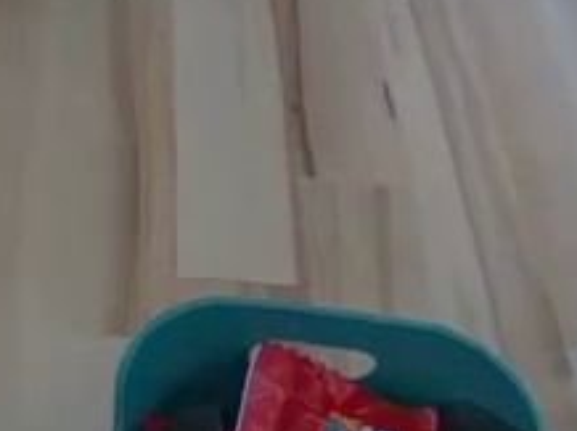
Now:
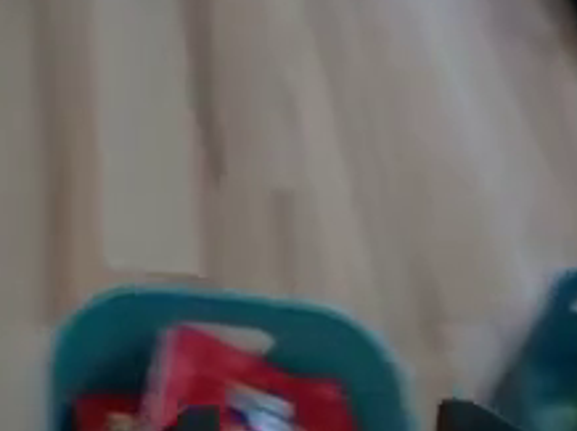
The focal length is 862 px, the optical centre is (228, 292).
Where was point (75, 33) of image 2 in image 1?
[153, 16]
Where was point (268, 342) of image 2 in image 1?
[368, 365]
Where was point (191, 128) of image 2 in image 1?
[279, 120]
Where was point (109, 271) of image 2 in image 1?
[185, 280]
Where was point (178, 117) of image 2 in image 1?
[264, 108]
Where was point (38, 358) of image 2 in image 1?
[104, 374]
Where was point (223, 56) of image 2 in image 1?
[314, 43]
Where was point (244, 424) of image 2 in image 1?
out of view
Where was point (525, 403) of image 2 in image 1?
out of view
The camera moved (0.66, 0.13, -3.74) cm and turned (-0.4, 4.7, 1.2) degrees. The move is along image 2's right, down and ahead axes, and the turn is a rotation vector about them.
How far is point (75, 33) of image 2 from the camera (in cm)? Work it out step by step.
Same point in image 1: (153, 16)
Lens distortion: small
Without the rotation = (153, 16) rotated by (0.4, -4.7, -1.2) degrees = (75, 9)
Disparity in y = 9 − 33 = -24 px
Pixels from centre = 9 − 292 = -283 px
Depth = (focal length × move down − pixels from centre × move ahead) / disparity = (862 × 0.13 − (-283) × (-3.74)) / (-24) = (112.06 − 1058.42) / (-24) = -946.36 / (-24) = 39.4 cm
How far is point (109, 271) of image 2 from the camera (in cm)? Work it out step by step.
Same point in image 1: (185, 280)
Lens distortion: small
Without the rotation = (185, 280) rotated by (0.4, -4.7, -1.2) degrees = (113, 276)
Disparity in y = 276 − 271 = 5 px, too small to triangulate
Estimated depth ≈ 32.3 cm
